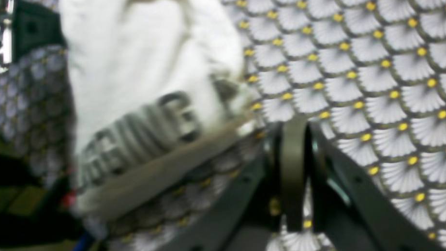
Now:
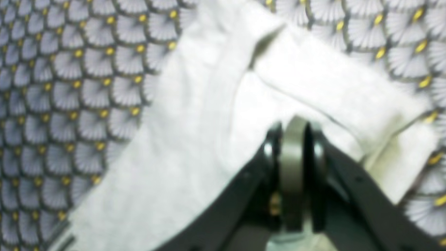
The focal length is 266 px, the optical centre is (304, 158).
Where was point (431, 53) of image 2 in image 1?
out of view
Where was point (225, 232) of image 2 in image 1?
on the gripper
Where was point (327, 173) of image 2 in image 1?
on the gripper
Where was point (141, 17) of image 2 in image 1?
out of view
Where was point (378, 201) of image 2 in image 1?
on the gripper
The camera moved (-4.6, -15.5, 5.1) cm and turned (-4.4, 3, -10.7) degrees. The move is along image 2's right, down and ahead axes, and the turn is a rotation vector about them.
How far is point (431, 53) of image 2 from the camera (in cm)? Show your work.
Same point in image 1: out of view, so can't triangulate
Depth: about 17.9 cm
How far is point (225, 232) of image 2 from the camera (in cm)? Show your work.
Same point in image 1: it moves with the camera, so can't triangulate
Depth: about 6.4 cm
